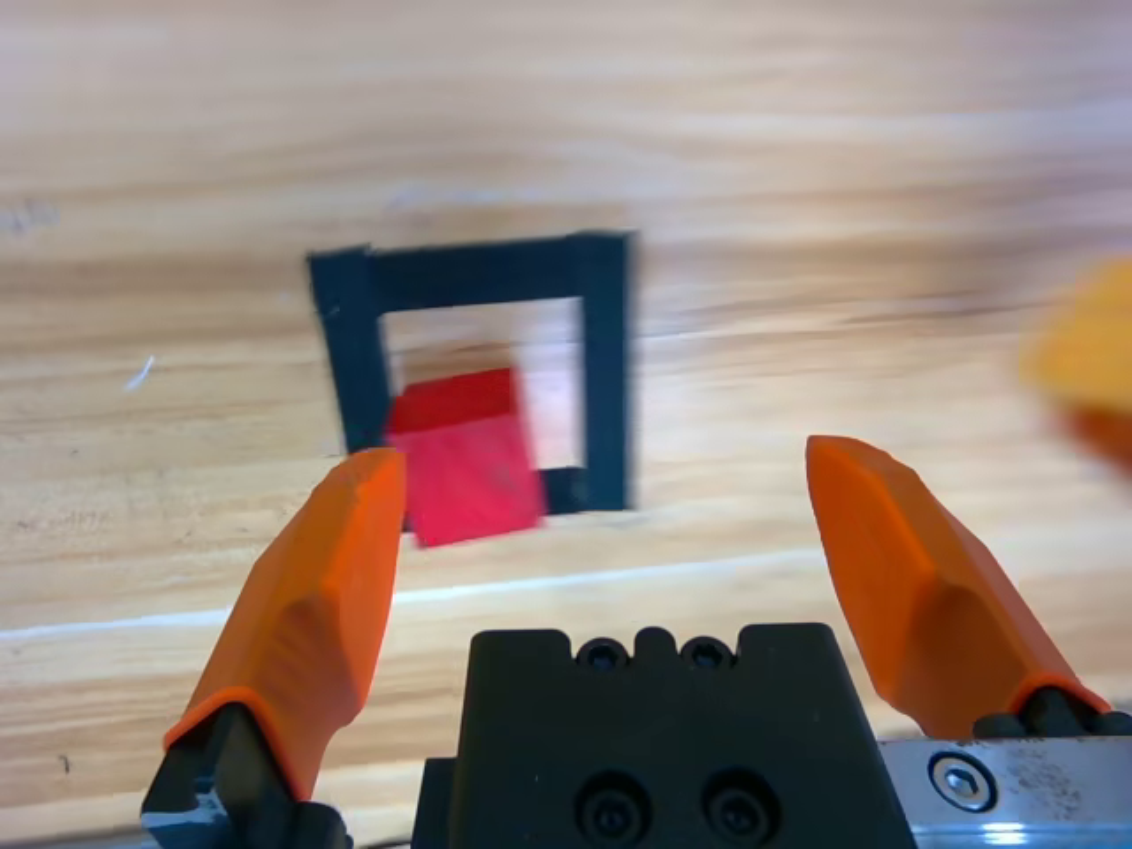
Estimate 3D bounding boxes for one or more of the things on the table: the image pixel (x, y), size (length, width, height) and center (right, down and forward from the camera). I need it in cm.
red cube: [471, 474]; [4.0, 3.9, 4.3]; [-3.1, 0.7, 22.1] cm

